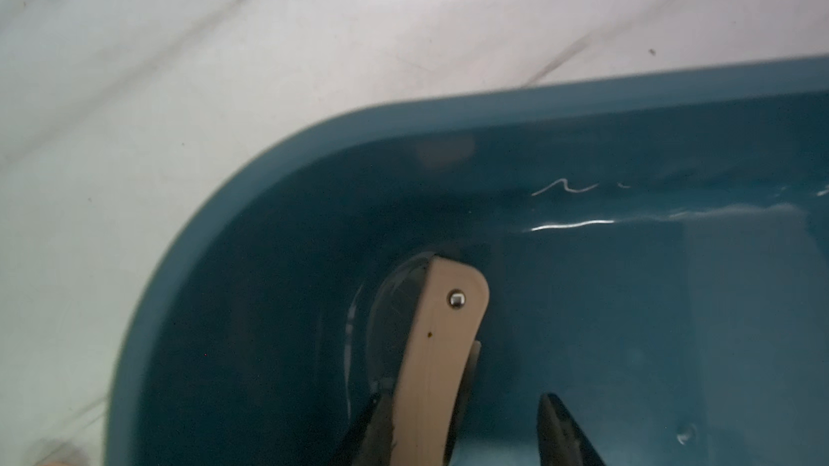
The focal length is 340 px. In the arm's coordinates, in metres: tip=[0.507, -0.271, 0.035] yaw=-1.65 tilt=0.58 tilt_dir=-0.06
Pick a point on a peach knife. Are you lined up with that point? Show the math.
Peach knife: pixel (443, 333)
Where the gripper would land: (457, 408)
Error right in the image ≈ -0.005 m
Error up in the image ≈ 0.020 m
Image right, in the arm's axes = (cos(yaw), sin(yaw)) = (cos(-1.65), sin(-1.65)) = (-0.079, -0.997)
Image up, in the arm's axes = (-sin(yaw), cos(yaw)) = (0.997, -0.079)
Move = error right * image right + error up * image up = -0.005 * (-0.079, -0.997) + 0.020 * (0.997, -0.079) = (0.020, 0.003) m
Goal = tip + move = (0.507, -0.271) + (0.020, 0.003) = (0.527, -0.268) m
Distance to move = sqrt(0.020^2 + 0.003^2) = 0.02022 m
Lined up (within 0.02 m)? 0.02022 >= 0.02, so no
